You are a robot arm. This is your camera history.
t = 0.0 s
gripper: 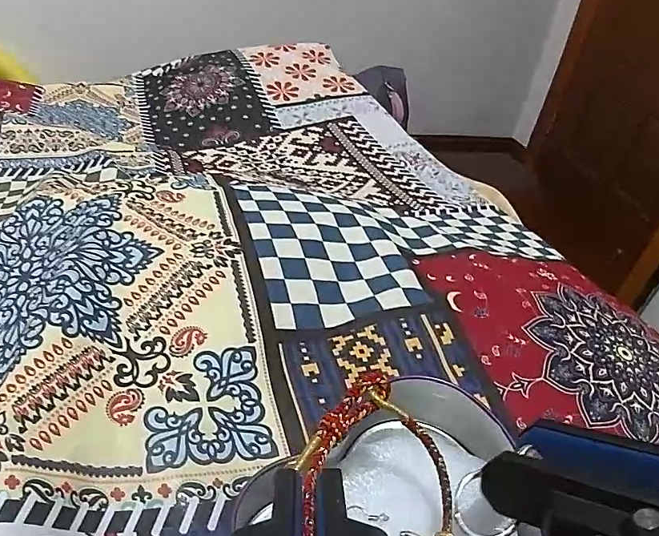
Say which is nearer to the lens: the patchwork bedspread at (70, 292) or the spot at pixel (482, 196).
the patchwork bedspread at (70, 292)

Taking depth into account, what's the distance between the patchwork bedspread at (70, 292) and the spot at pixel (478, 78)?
roughly 189.0 cm

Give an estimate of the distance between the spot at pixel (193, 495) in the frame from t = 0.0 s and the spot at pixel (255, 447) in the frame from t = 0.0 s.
roughly 3.2 cm

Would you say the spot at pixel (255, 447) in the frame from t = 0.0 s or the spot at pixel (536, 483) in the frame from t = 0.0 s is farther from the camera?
the spot at pixel (255, 447) in the frame from t = 0.0 s

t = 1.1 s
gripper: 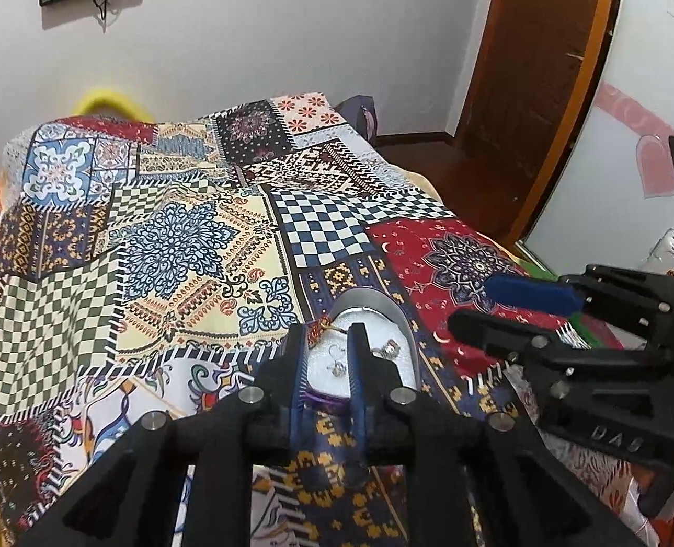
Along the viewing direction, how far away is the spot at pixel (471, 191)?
roughly 170.6 cm

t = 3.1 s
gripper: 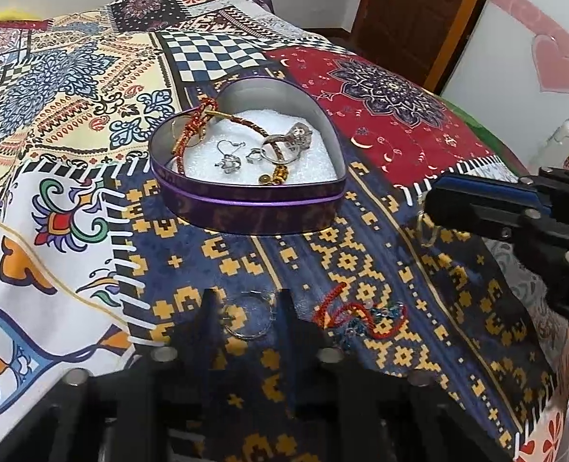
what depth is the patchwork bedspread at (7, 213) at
roughly 9.8 cm

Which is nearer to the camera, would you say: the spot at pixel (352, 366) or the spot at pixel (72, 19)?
the spot at pixel (352, 366)

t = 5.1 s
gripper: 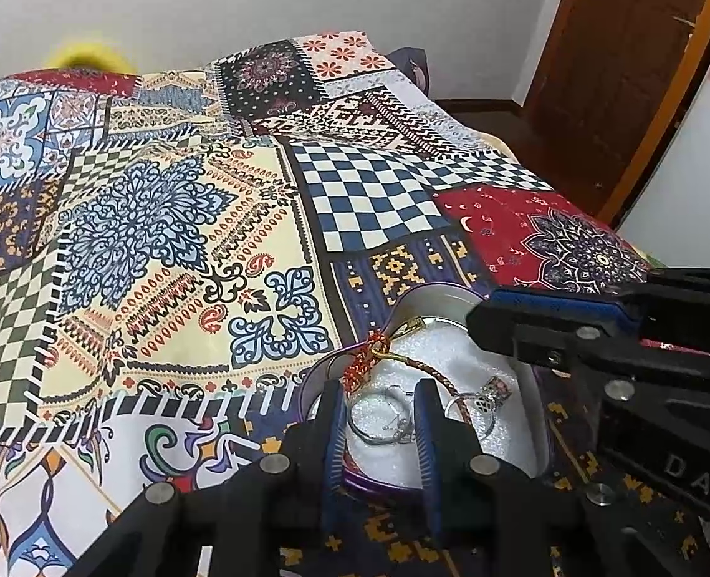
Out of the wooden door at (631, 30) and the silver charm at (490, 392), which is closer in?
the silver charm

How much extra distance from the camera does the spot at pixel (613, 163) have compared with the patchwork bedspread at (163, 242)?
roughly 115.3 cm

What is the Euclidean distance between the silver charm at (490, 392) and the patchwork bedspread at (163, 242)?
roughly 18.0 cm

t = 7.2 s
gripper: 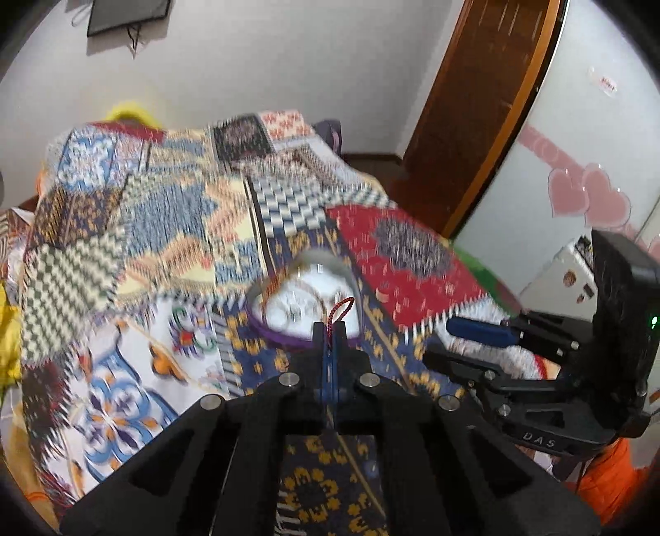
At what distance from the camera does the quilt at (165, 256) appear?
roughly 20.6 cm

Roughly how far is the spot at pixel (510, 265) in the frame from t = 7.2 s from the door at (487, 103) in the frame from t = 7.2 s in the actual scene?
roughly 109.2 cm

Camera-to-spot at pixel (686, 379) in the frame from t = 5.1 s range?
roughly 6.2 cm

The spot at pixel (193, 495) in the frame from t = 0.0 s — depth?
roughly 15.6 cm

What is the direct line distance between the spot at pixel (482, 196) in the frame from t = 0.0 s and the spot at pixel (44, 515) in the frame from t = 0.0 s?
roughly 42.2 cm

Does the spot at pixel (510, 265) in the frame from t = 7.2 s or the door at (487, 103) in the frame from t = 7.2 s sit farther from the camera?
the door at (487, 103) in the frame from t = 7.2 s

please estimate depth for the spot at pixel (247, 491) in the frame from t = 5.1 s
roughly 6.9 cm

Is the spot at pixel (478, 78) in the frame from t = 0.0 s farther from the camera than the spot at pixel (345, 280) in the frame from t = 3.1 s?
yes

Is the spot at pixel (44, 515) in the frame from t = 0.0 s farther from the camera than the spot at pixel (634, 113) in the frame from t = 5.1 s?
no

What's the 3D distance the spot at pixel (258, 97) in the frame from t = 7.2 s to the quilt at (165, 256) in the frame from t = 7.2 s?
roughly 130.8 cm

